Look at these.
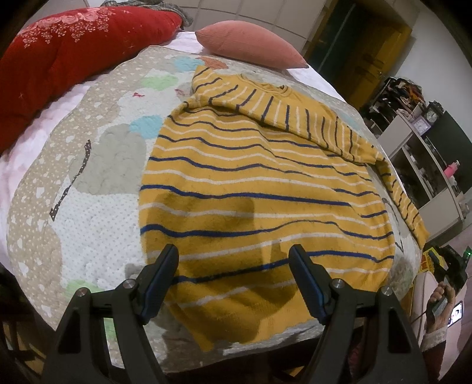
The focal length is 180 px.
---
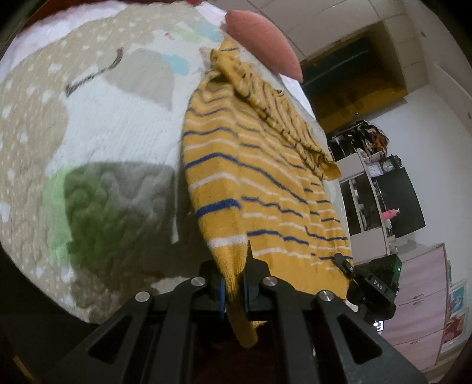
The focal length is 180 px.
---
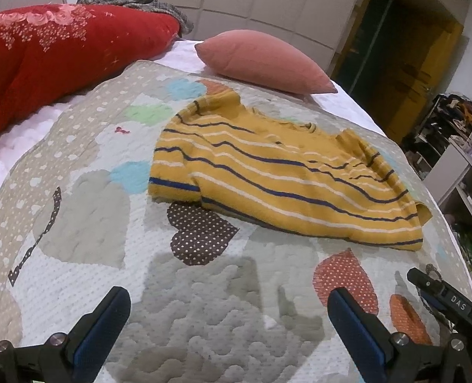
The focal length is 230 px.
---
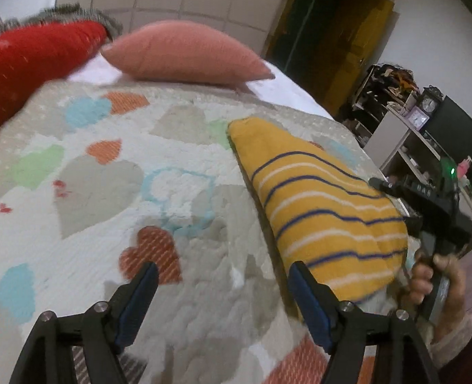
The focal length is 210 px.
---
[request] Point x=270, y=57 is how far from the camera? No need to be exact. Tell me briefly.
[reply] Approximately 254 centimeters.
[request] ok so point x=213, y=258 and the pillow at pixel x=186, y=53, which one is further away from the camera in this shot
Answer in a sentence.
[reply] The pillow at pixel x=186, y=53 lies farther out.
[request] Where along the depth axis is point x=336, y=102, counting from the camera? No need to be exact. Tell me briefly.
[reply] 229 centimeters.
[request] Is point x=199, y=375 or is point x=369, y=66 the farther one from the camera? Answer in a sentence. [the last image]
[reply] That would be point x=369, y=66.
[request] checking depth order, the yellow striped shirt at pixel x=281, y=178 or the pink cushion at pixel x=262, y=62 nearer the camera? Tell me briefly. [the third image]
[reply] The yellow striped shirt, it seems.
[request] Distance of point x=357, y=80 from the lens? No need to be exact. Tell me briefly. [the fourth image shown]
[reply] Approximately 195 centimeters.
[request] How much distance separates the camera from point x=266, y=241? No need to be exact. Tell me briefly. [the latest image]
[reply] 23 centimeters or so.
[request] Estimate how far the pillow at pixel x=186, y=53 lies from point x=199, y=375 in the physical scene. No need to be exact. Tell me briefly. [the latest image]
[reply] Best guess: 56 centimeters.
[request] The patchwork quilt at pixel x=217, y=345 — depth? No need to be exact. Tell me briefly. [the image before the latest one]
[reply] About 15 centimeters from the camera.
